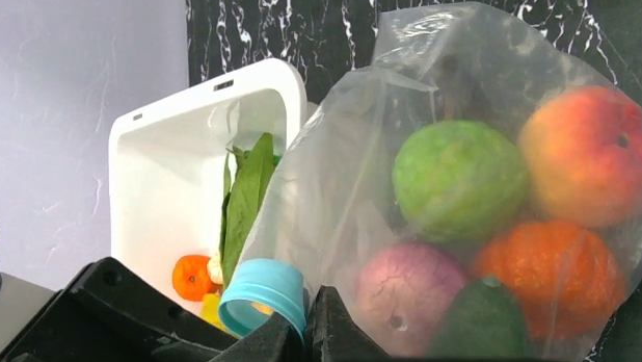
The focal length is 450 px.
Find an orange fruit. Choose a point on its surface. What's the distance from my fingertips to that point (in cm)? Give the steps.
Where the fingertips would meet: pixel (308, 296), depth ~ 14.9 cm
Orange fruit: pixel (191, 280), depth ~ 65.7 cm
Ahead = object depth - fingertip depth = 65.7 - 14.9 = 50.8 cm
Right of the fingertips ~ -19.9 cm
Down from the fingertips ~ 3.6 cm
Total distance = sqrt(ahead**2 + right**2 + down**2) = sqrt(50.8**2 + (-19.9)**2 + 3.6**2) = 54.7 cm
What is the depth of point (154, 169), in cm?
65.5
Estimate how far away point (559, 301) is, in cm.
23.7
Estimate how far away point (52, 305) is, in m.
0.187
